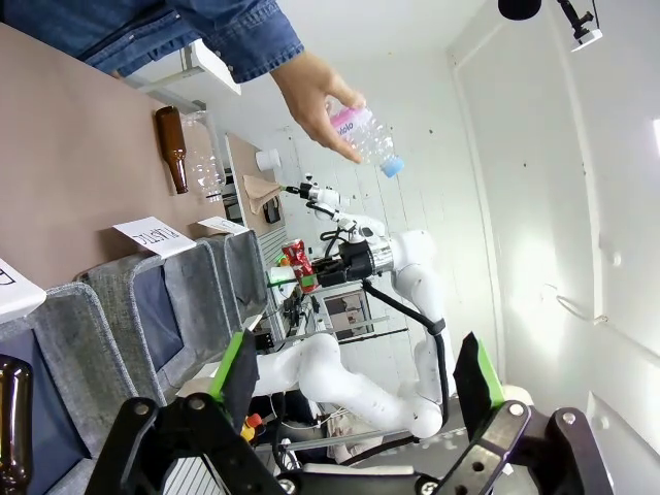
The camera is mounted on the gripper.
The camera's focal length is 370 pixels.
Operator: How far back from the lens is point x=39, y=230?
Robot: 33.7 cm from the camera.
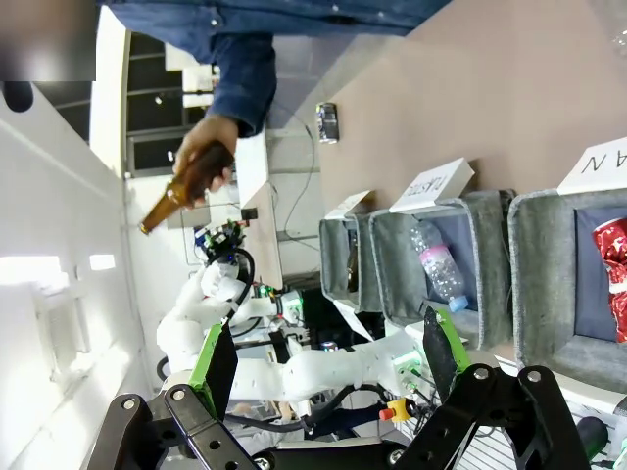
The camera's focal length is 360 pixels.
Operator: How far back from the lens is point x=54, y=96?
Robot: 365.3 cm from the camera.
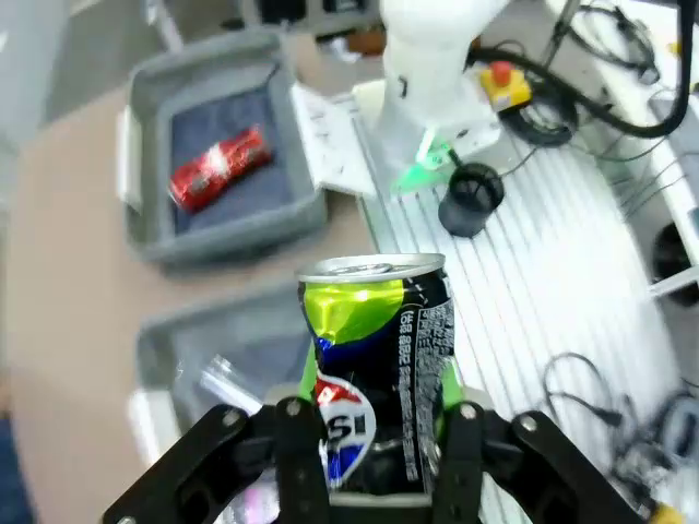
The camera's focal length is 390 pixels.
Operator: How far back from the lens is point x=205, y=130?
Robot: 52.4 cm from the camera.
